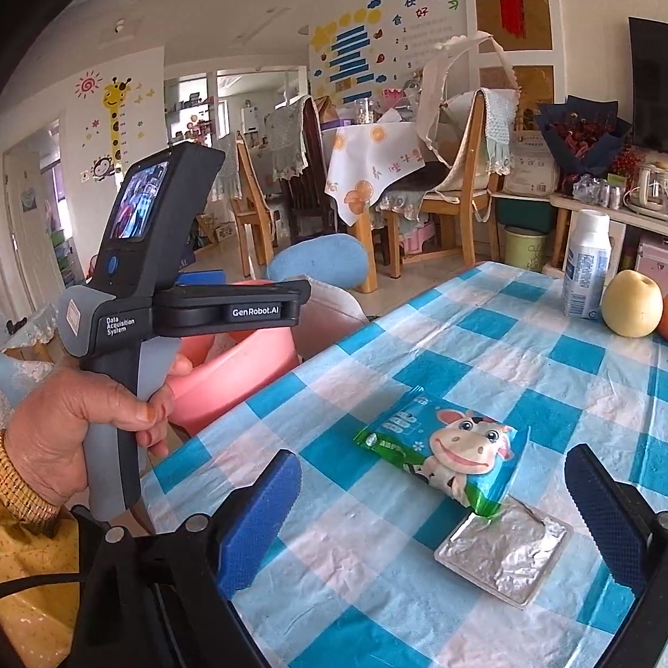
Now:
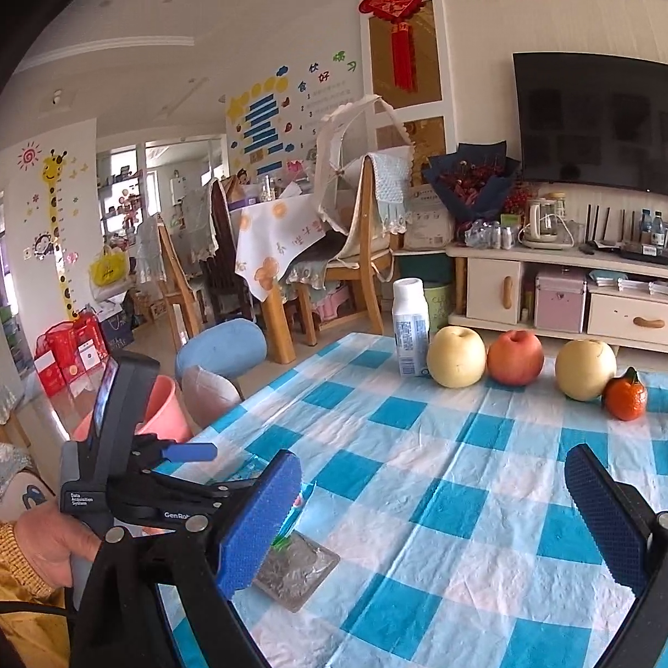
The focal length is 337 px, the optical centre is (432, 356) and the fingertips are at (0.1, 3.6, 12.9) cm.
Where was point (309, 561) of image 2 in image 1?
[535, 535]
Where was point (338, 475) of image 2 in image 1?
[534, 420]
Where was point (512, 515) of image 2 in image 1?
out of view
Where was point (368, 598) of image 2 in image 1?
[604, 577]
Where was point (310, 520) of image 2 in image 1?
[517, 478]
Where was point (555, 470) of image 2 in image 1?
out of view
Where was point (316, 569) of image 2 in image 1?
[546, 547]
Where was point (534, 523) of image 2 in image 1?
out of view
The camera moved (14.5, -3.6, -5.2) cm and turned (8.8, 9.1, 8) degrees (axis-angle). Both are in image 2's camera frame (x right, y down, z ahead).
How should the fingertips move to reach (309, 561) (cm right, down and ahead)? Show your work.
Match in image 1: (535, 535)
Lens distortion: too large to triangulate
Estimated depth ~ 21.4 cm
Right of the camera ~ -9.5 cm
Down from the camera ~ 15.9 cm
Offset = (right, down, depth) - fingertips = (-9.5, 15.9, 21.4) - (0.1, 3.6, 12.9) = (-9.6, 12.3, 8.5) cm
Is that point where the fingertips would close? no
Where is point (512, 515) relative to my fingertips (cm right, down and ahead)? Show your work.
Match in image 1: out of view, so can't triangulate
Estimated depth ~ 26.1 cm
Right of the camera ~ 6.9 cm
Down from the camera ~ 13.6 cm
Offset = (right, down, depth) - fingertips = (6.9, 13.6, 26.1) - (0.1, 3.6, 12.9) = (6.8, 10.0, 13.2) cm
Is that point where the fingertips would close? no
